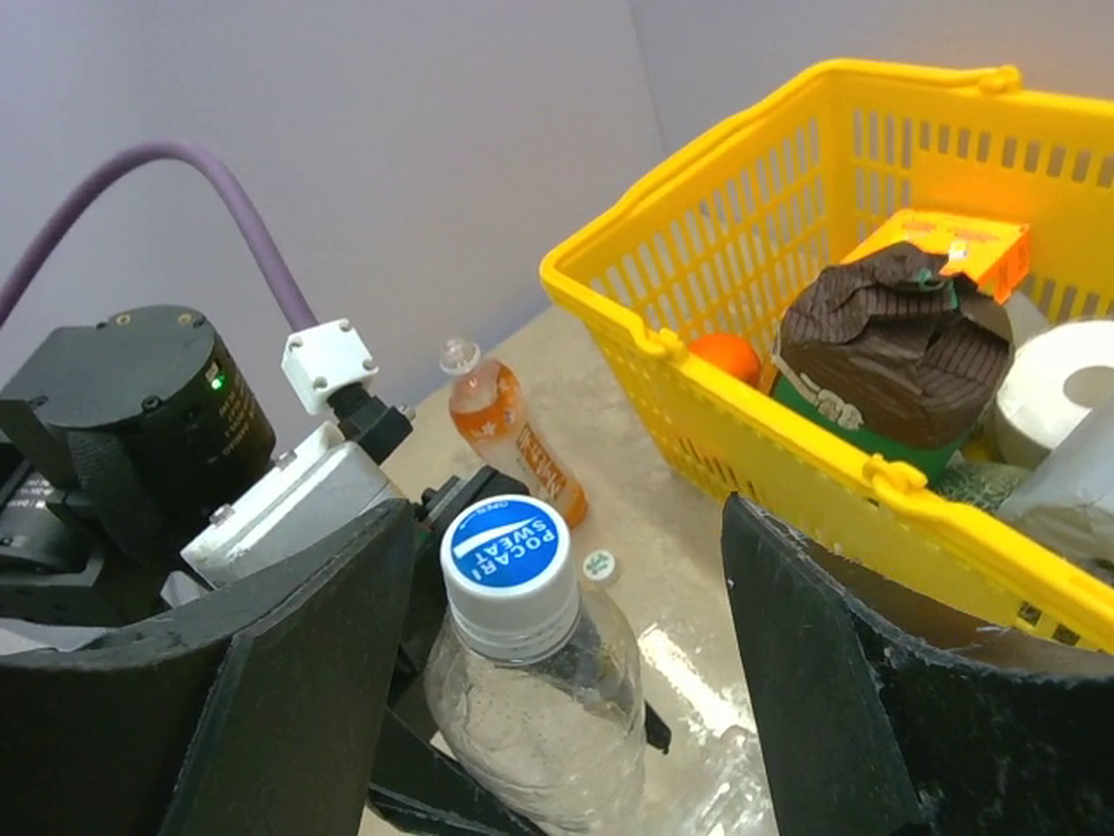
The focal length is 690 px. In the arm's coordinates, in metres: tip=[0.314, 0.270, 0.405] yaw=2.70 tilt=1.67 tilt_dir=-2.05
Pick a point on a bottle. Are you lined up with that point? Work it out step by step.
Bottle: at (531, 669)
Going straight down, the gripper lands at: (616, 606)
Offset right in the picture ≈ -0.019 m
Offset up in the picture ≈ -0.019 m
Picture right, in the arm's axes = (cos(yaw), sin(yaw)) = (cos(2.70), sin(2.70)) = (-0.904, 0.427)
Picture up, in the arm's axes = (-sin(yaw), cos(yaw)) = (-0.427, -0.904)
Move = offset right × picture right + offset up × picture up = -0.019 × (-0.904, 0.427) + (-0.019) × (-0.427, -0.904) = (0.025, 0.009) m
Goal = tip + move = (0.314, 0.270) + (0.025, 0.009) = (0.339, 0.279) m
Length of the move = √(0.025² + 0.009²) = 0.027 m
Lined up (within 0.02 m)? 0.027 ≥ 0.02, so no
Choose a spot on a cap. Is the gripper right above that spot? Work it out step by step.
Cap: at (509, 570)
Going straight down, the gripper lands at: (616, 606)
Offset right in the picture ≈ -0.015 m
Offset up in the picture ≈ -0.009 m (measured in the arm's xy plane; from this camera angle, the point appears above the landing spot)
Picture right, in the arm's axes = (cos(yaw), sin(yaw)) = (cos(2.70), sin(2.70)) = (-0.904, 0.427)
Picture up, in the arm's axes = (-sin(yaw), cos(yaw)) = (-0.427, -0.904)
Move = offset right × picture right + offset up × picture up = -0.015 × (-0.904, 0.427) + (-0.009) × (-0.427, -0.904) = (0.017, 0.002) m
Goal = tip + move = (0.314, 0.270) + (0.017, 0.002) = (0.331, 0.272) m
Length of the move = √(0.017² + 0.002²) = 0.017 m
Lined up (within 0.02 m)? 0.017 < 0.02, so yes
